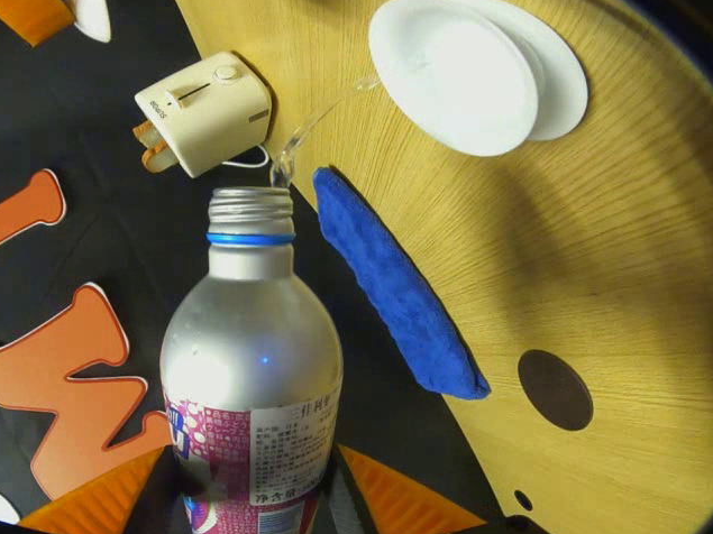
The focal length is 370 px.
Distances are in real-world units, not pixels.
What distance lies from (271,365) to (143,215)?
54.3 cm

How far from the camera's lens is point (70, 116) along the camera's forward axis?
16.42 inches

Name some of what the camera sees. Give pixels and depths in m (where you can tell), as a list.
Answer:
- dark round coaster [555, 388]
- pink printed label [219, 456]: 0.081 m

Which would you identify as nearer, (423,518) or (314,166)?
(423,518)

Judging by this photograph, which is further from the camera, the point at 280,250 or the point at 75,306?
the point at 75,306

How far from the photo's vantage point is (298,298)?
0.319ft

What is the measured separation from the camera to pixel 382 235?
0.412 m

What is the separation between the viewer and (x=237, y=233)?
8.9 centimetres

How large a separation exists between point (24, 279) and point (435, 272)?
653 millimetres

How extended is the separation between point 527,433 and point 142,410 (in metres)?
0.518

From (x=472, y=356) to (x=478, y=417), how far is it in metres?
0.135

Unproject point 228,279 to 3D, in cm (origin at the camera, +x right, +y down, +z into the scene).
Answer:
(-3.4, 0.4, 9.1)

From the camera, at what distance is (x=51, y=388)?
37.5 centimetres

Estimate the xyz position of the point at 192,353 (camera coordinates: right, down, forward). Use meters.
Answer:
(-0.041, 0.025, 0.082)

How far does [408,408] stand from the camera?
503mm

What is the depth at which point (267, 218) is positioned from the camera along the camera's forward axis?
9.2 cm

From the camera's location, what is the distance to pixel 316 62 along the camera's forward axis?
29.6cm

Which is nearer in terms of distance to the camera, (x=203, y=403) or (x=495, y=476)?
(x=203, y=403)
